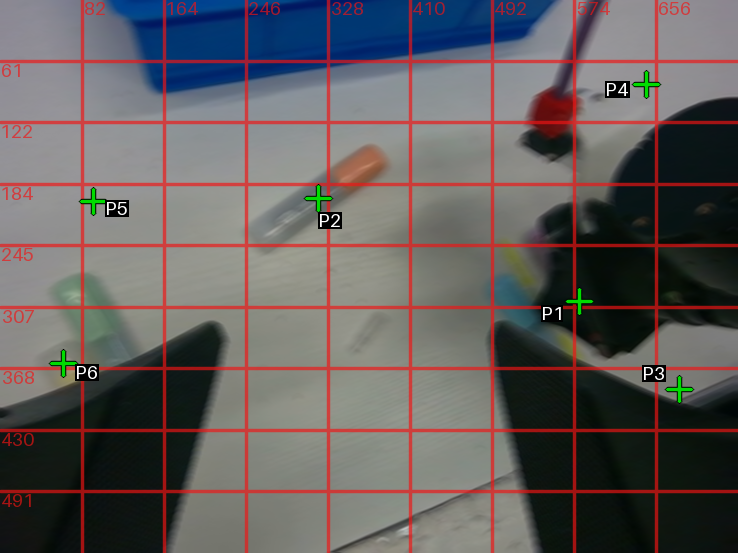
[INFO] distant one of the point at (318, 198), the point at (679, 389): the point at (679, 389)
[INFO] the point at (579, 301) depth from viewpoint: 11.1 inches
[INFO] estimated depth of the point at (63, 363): 10.8 inches
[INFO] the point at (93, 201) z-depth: 11.8 inches
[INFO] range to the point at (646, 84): 17.5 inches
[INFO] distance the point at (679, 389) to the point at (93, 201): 19.4 inches
